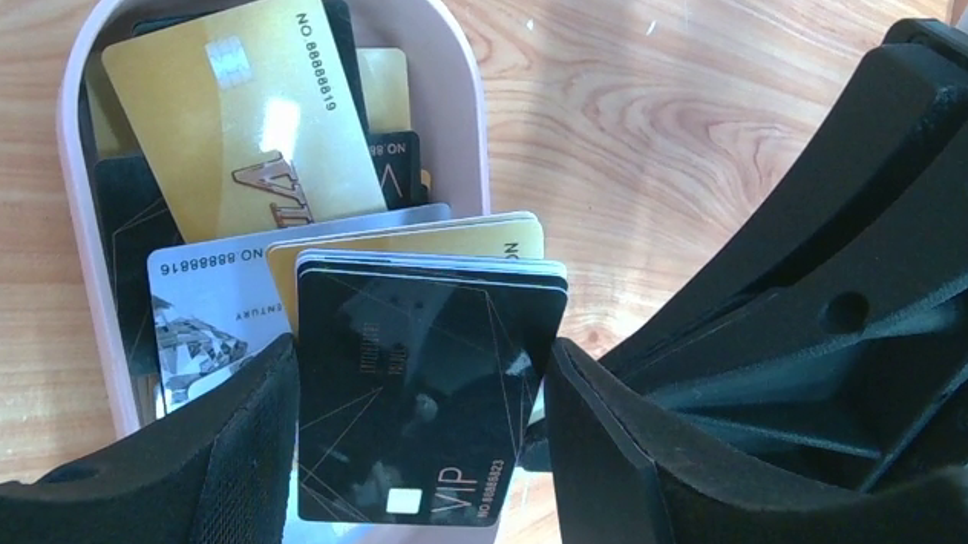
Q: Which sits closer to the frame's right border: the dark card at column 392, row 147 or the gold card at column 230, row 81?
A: The dark card
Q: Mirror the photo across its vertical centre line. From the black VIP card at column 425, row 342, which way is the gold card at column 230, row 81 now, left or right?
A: Right
